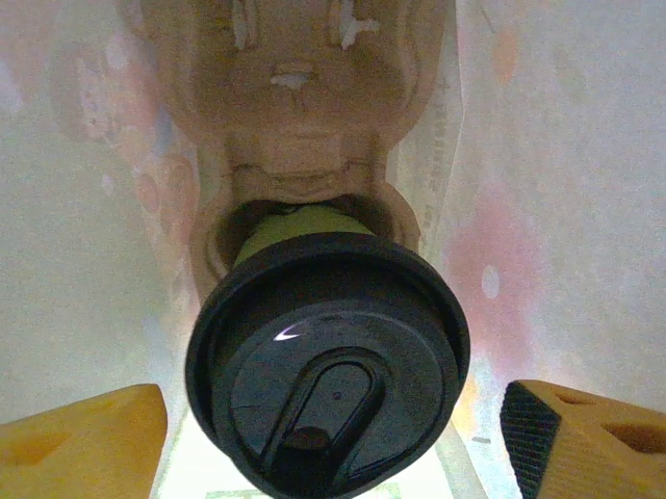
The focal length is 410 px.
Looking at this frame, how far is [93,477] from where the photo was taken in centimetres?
6.7

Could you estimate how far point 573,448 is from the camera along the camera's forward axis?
0.223ft

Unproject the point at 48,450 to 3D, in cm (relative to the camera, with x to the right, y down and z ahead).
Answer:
(-4.8, 3.4, 7.0)

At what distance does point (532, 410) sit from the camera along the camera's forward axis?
0.081 metres

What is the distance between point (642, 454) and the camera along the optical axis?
62mm

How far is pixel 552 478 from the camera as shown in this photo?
75 mm

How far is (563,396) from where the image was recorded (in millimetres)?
81

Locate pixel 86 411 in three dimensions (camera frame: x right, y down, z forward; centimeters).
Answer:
(-4.6, 3.0, 7.6)

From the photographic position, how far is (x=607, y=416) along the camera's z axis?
0.072 meters

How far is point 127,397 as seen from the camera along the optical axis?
8.2 centimetres

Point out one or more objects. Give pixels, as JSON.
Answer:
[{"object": "bag", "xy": [552, 156]}, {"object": "cardboard carrier", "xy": [291, 95]}, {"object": "coffee", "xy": [328, 344]}]
